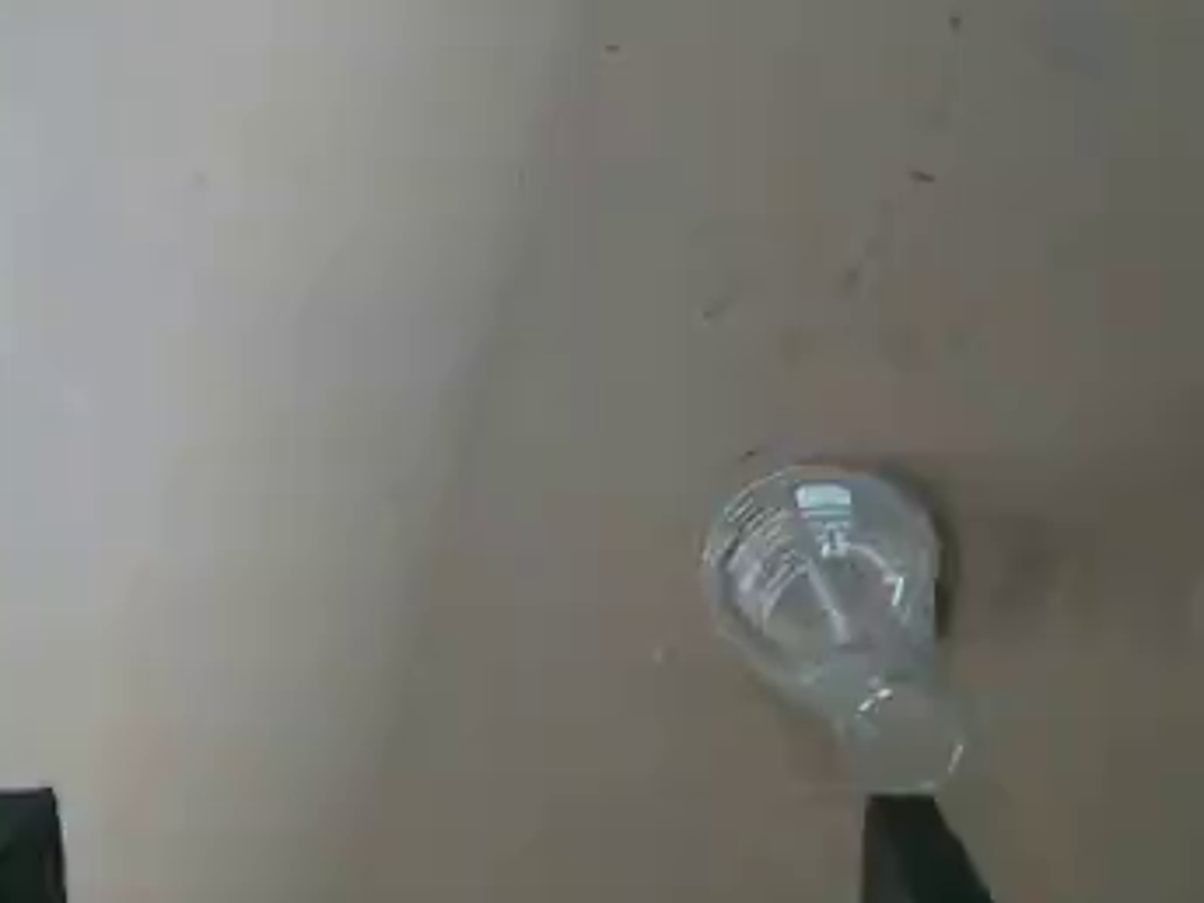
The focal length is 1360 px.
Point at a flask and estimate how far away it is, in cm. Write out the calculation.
Location: (827, 572)
Endpoints: (732, 640), (941, 622)
Apparent size = √((941 − 732)² + (640 − 622)²) = 210 px
Real size ≈ 7.8 cm
Depth = focal length × real size ÷ apparent size = 1360 × 7.8 ÷ 210 = 50.5 cm
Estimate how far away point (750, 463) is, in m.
0.504
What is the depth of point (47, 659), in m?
0.523
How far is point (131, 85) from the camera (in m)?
0.492
